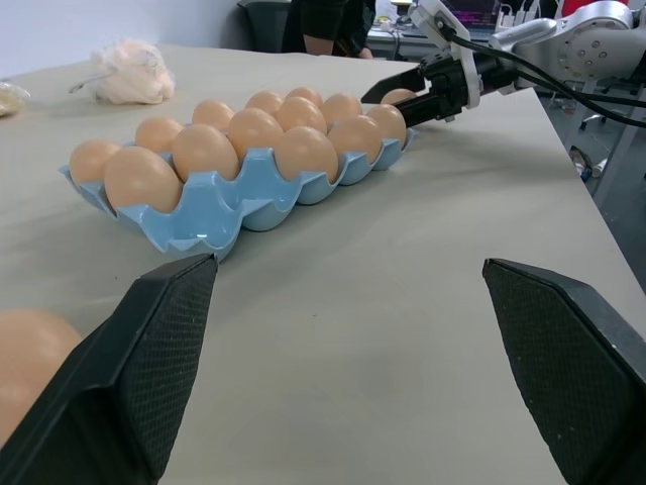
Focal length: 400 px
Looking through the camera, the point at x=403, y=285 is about 0.21 m away.
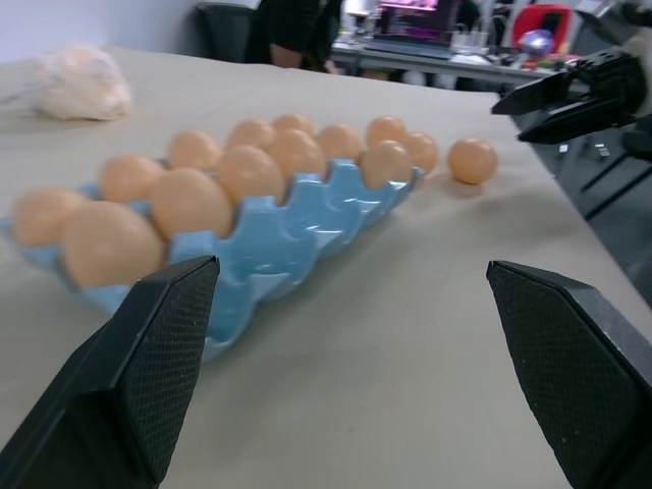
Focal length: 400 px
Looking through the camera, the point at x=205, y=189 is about 0.20 m away.
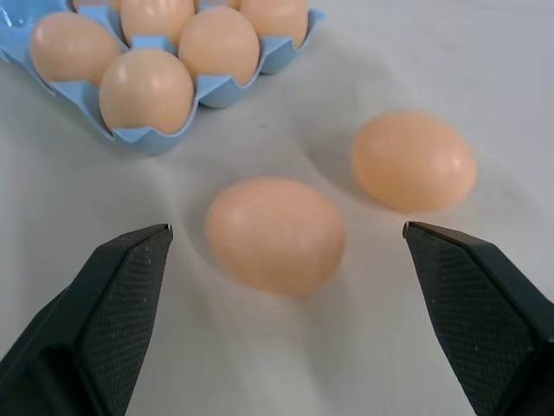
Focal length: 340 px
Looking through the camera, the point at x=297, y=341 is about 0.12 m away.
